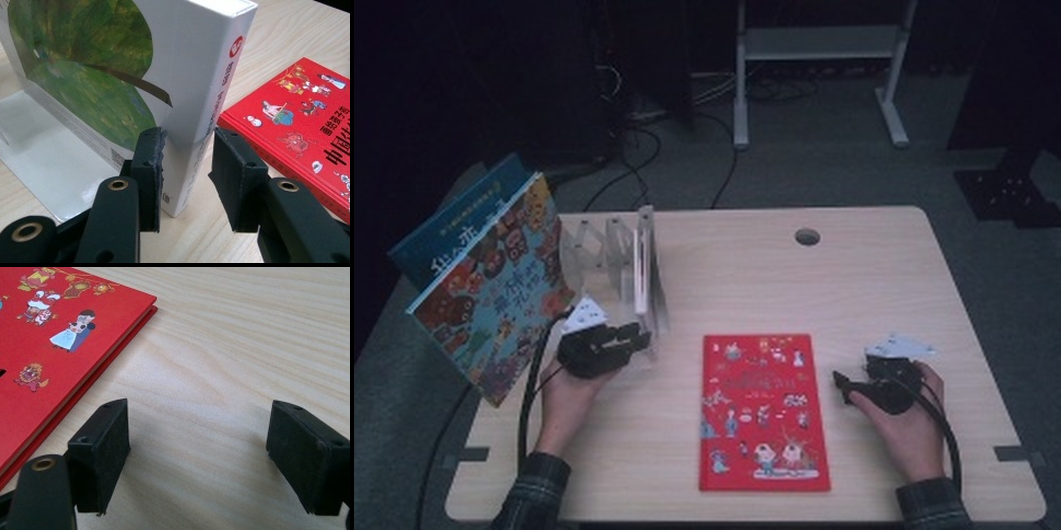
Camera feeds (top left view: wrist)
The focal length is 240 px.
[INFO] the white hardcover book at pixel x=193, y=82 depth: 7.0cm
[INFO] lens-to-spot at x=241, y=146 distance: 8.4cm
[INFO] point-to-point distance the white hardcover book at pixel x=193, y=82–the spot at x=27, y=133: 16.6cm
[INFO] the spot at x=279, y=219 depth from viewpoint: 6.1cm
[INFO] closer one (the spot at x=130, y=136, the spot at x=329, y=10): the spot at x=130, y=136
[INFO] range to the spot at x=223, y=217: 15.8cm
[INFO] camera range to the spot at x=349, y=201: 16.7cm
